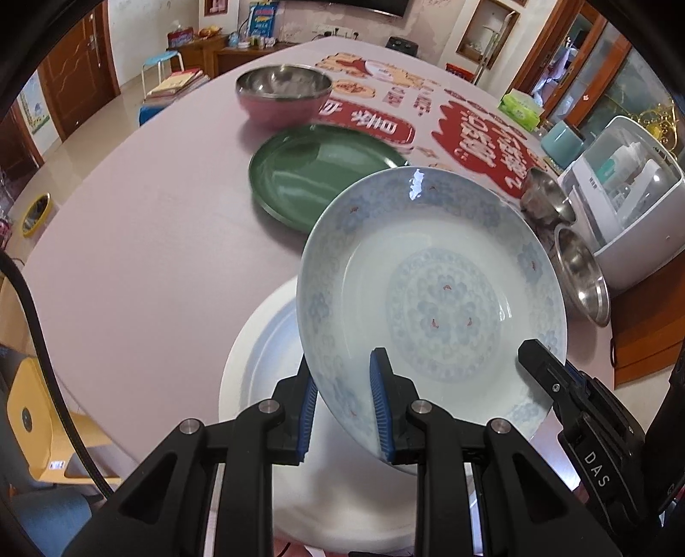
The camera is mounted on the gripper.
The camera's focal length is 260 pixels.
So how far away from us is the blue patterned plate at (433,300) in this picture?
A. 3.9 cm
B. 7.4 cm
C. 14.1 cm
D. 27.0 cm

C

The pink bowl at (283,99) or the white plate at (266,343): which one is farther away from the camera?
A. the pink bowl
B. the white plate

A

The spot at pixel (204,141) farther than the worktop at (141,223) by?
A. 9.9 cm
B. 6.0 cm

B

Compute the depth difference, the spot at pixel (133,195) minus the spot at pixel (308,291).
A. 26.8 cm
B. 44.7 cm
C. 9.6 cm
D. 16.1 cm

C

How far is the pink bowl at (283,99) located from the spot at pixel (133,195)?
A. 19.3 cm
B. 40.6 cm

A

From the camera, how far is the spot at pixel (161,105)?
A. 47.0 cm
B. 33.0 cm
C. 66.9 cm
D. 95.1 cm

C

